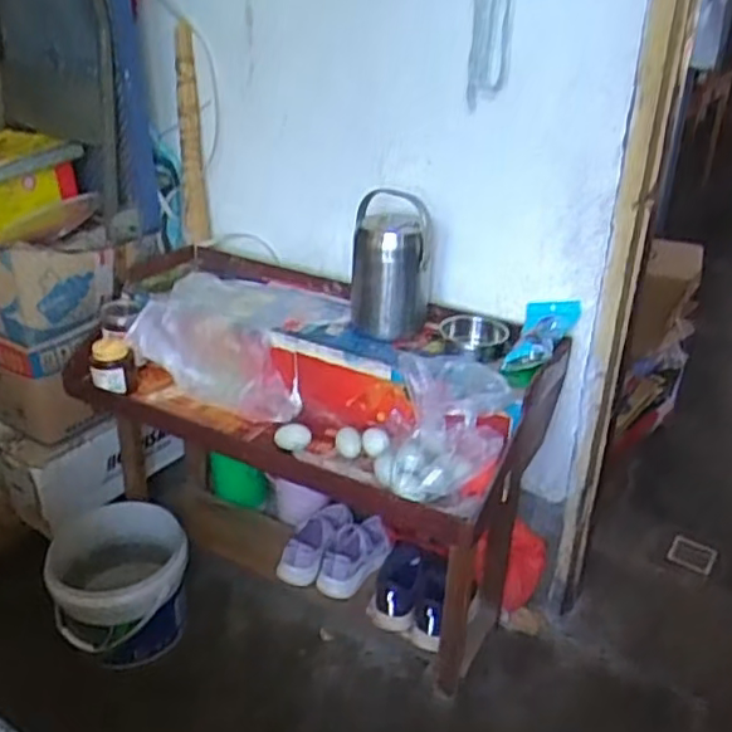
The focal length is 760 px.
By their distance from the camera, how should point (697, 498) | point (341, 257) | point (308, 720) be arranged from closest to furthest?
point (308, 720) < point (341, 257) < point (697, 498)

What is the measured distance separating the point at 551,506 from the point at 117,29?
132.7cm

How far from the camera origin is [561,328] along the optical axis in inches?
50.92

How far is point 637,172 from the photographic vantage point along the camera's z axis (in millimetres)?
1166

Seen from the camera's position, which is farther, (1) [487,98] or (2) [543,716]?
(2) [543,716]

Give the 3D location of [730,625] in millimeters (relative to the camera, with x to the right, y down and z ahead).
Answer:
(730, 521, 1516)

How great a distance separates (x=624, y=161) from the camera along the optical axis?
1148mm

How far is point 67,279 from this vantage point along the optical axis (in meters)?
1.552

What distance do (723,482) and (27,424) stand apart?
171.2 centimetres

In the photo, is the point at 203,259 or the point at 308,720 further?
the point at 203,259

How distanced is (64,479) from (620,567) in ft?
3.978

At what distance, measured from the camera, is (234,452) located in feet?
4.288

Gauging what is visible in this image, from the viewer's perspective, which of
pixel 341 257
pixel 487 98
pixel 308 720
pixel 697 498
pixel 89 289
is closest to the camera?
pixel 487 98

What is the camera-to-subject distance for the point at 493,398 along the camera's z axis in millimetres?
1146

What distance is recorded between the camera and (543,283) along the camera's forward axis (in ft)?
4.267

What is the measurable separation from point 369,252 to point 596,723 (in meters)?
0.985

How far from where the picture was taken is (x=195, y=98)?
158.7 centimetres

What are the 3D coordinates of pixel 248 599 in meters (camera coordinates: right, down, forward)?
(-0.260, 0.515, 1.669)

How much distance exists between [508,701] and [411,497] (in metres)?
0.592

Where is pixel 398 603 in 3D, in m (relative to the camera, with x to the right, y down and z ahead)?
(0.061, 0.453, 1.444)

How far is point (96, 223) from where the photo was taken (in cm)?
161.4

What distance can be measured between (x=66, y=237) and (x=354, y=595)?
0.977 m
